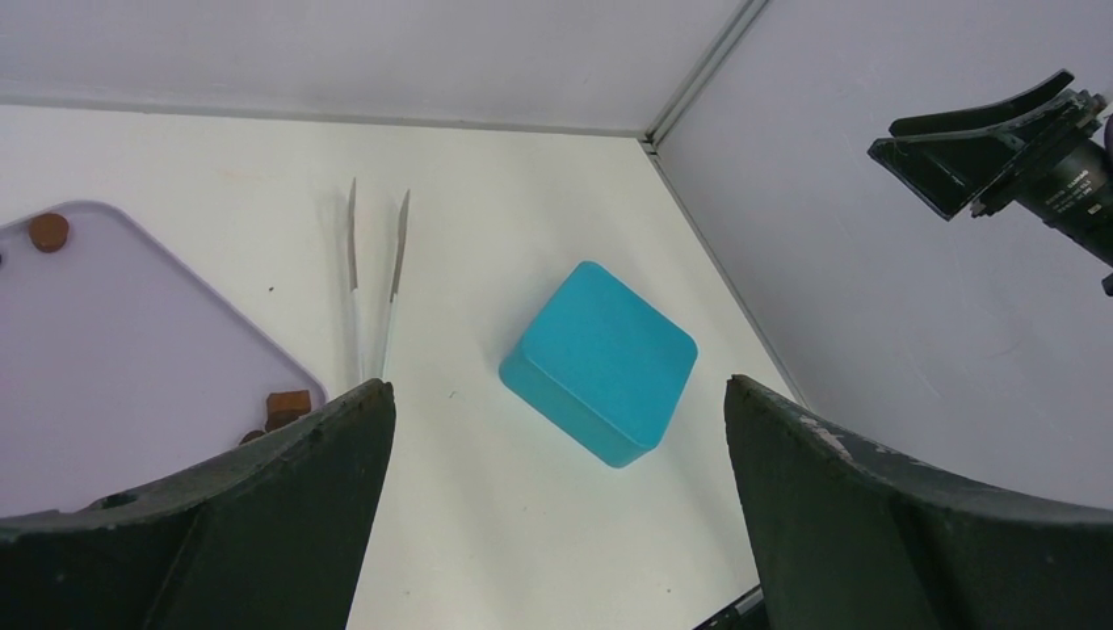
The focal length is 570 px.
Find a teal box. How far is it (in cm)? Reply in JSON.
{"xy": [596, 366], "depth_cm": 61.3}
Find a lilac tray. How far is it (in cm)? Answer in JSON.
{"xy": [141, 370], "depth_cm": 47.0}
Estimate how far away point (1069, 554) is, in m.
0.05
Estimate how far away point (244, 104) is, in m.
0.67
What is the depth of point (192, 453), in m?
0.46
